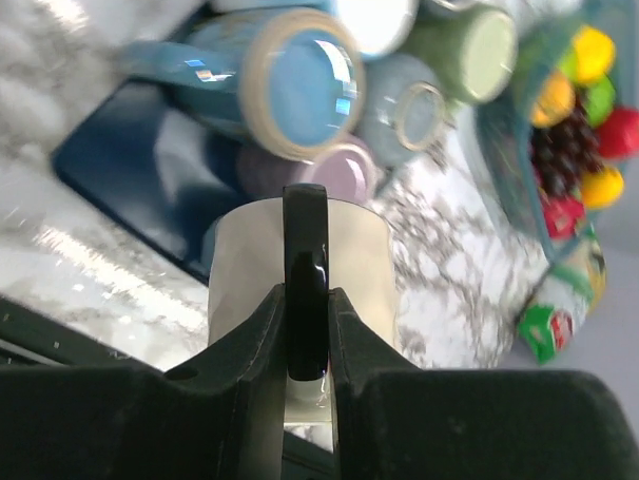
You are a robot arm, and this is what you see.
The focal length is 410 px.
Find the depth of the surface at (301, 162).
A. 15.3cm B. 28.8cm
B
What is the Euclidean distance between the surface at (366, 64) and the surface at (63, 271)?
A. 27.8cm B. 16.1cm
A
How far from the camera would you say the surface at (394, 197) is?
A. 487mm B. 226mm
A
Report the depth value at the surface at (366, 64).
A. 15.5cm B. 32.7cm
B
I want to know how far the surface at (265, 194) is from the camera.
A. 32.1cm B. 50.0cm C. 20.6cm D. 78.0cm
A
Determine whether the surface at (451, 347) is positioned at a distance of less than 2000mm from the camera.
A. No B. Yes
B
